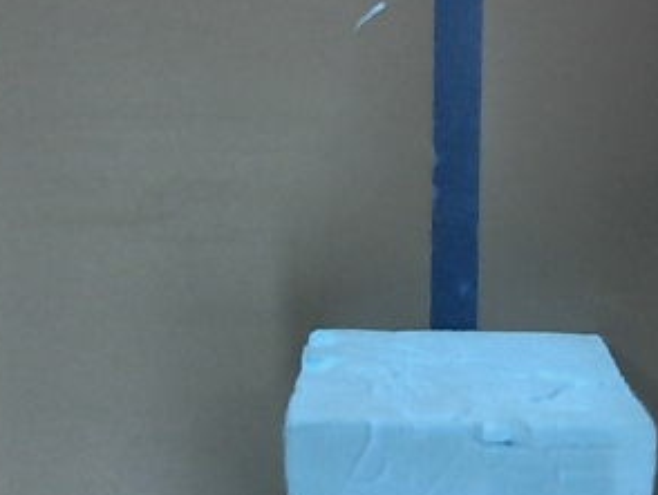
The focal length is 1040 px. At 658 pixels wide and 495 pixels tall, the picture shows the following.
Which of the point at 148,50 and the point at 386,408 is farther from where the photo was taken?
the point at 148,50

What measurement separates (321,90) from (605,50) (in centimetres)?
5.8

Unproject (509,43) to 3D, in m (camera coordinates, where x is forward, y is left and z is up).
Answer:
(0.207, -0.036, 0.041)

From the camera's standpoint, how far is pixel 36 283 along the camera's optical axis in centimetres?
22.4

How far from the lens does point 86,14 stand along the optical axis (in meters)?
0.214

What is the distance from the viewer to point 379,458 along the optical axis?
0.163 metres

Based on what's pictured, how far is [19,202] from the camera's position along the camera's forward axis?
0.222 meters

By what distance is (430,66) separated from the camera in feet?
0.686

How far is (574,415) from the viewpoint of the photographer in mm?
163

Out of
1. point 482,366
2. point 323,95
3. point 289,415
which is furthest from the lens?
point 323,95

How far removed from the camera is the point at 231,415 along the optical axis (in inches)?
8.87

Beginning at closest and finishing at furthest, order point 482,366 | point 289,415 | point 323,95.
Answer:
point 289,415, point 482,366, point 323,95

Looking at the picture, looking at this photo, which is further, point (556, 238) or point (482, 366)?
point (556, 238)

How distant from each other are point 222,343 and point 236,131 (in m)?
0.045

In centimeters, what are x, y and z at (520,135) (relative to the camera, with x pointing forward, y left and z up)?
(21.0, -3.9, 2.3)

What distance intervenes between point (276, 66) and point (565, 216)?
6.7cm

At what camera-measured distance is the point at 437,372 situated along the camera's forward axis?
0.188 metres

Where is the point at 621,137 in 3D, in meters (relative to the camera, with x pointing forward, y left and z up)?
(0.208, -0.060, 0.022)

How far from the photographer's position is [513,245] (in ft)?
0.701

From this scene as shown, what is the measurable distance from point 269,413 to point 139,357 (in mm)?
30

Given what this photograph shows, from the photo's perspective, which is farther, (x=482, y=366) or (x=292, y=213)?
(x=292, y=213)

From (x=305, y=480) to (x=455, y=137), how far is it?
0.081m
